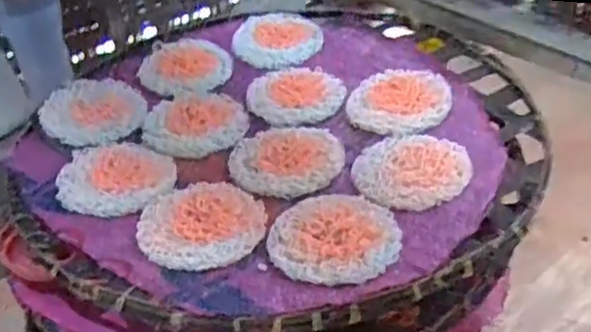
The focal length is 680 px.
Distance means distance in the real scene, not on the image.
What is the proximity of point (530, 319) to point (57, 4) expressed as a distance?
74.2 cm

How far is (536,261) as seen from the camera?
1.883ft

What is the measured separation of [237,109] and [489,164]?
203 mm

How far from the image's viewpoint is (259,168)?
478 millimetres

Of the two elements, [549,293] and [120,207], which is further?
[549,293]

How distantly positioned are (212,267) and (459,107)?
0.232 meters

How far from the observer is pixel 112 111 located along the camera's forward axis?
1.775 ft

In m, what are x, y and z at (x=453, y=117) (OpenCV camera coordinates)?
(0.118, -0.036, 0.506)

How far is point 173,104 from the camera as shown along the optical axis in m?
0.551

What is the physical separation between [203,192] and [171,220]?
31mm

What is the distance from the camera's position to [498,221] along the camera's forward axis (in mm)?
420

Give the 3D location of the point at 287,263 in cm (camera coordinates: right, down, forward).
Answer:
(-0.4, 5.7, 39.5)

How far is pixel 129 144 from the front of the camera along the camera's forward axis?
504 mm

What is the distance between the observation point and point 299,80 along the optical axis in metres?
0.565

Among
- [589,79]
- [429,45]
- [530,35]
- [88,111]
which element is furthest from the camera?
[530,35]

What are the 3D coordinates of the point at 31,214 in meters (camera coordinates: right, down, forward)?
(-0.175, 0.032, 0.449)

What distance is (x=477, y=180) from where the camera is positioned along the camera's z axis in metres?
0.450

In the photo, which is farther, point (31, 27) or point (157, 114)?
point (31, 27)

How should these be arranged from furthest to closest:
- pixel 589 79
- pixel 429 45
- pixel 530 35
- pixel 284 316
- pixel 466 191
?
pixel 530 35 → pixel 589 79 → pixel 429 45 → pixel 466 191 → pixel 284 316

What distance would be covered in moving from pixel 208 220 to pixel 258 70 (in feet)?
0.645

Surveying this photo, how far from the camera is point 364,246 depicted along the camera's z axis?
397mm

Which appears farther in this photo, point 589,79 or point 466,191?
point 589,79

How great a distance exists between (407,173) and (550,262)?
0.198 metres
